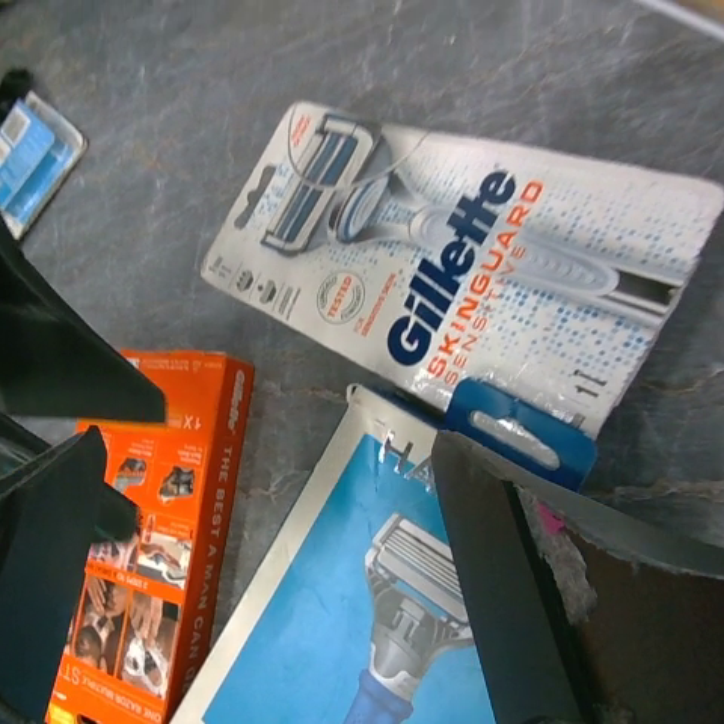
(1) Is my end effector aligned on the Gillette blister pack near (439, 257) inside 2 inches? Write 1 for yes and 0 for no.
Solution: 0
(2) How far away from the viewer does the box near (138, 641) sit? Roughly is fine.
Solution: 11 inches
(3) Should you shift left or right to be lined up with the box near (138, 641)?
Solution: Left
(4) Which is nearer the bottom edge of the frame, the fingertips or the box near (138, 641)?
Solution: The box near (138, 641)
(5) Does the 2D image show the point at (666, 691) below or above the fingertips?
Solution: Below
